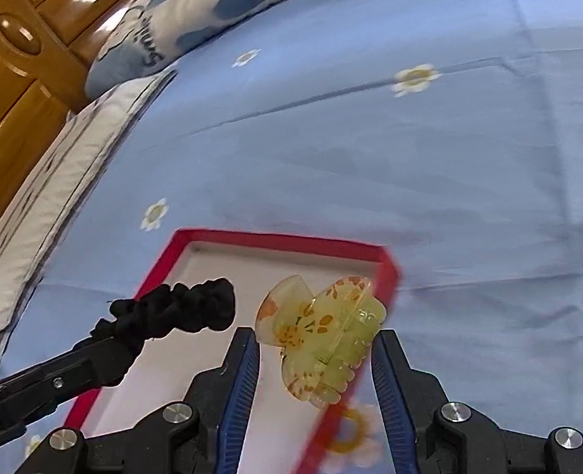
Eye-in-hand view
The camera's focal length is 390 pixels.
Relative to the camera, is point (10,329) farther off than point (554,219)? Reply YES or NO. YES.
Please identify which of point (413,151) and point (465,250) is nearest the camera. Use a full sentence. Comparing point (413,151) and point (465,250), the smaller distance from the camera belongs to point (465,250).
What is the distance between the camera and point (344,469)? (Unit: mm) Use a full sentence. The estimated depth of point (344,469) from the camera is 173 mm.
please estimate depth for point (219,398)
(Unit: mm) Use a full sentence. From the look of it, point (219,398) is 85 mm from the camera.
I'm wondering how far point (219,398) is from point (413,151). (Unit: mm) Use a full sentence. Going straight from point (413,151) to point (219,398) covers 247 mm.
